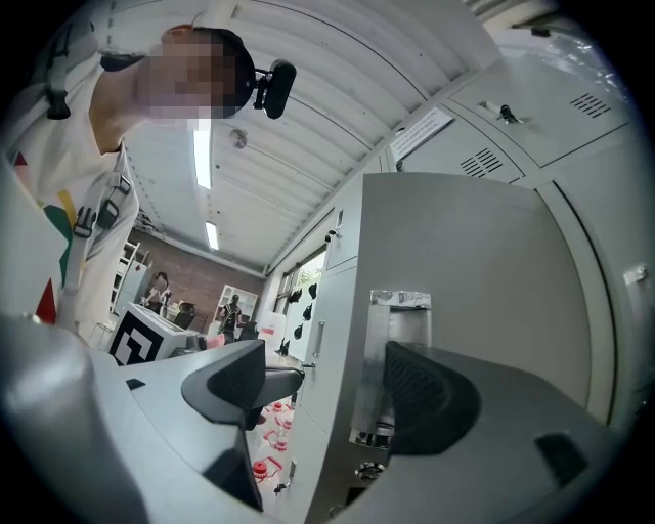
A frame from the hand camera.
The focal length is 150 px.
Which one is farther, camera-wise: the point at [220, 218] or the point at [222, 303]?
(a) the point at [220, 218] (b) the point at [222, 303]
b
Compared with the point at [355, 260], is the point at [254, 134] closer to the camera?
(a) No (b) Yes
a
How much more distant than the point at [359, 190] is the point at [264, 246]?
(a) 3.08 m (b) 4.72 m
a
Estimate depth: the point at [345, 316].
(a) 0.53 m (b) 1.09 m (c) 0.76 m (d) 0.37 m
d
